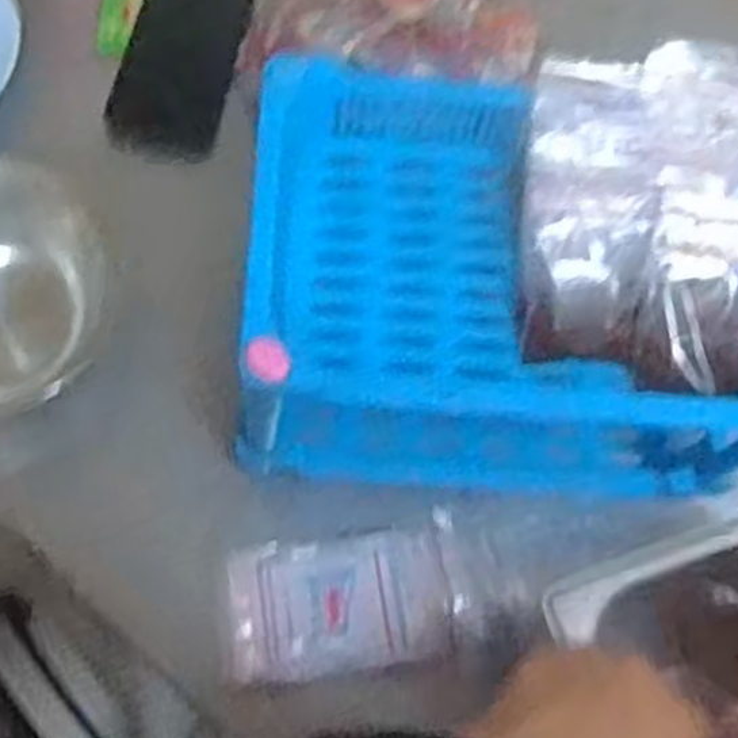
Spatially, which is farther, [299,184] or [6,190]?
[6,190]

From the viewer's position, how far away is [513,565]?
71.3 centimetres

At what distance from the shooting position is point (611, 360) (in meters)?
0.61

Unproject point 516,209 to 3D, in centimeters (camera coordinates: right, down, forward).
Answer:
(8.5, -9.3, 62.2)

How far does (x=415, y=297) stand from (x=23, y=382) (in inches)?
11.82

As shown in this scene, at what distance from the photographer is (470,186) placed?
620 mm

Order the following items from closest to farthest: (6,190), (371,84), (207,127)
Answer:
(371,84)
(6,190)
(207,127)

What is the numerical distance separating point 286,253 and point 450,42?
21.2cm

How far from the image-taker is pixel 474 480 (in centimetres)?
72.8

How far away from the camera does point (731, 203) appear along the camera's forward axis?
60.3 cm

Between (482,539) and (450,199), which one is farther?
(482,539)

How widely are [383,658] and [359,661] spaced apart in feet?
0.05

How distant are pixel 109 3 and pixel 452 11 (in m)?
0.29

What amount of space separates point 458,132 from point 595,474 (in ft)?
0.82

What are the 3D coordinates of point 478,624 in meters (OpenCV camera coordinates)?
(0.067, 0.157, 0.694)

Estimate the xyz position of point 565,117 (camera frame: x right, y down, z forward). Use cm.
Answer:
(11.3, -14.5, 61.5)

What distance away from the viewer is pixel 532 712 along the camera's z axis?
470 millimetres

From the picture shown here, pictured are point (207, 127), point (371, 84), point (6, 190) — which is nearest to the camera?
point (371, 84)

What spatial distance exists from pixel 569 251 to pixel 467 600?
9.14 inches

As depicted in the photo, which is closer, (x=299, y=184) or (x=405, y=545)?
(x=299, y=184)

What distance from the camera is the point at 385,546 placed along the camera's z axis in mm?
684

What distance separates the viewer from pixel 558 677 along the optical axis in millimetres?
475

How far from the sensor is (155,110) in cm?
78.2
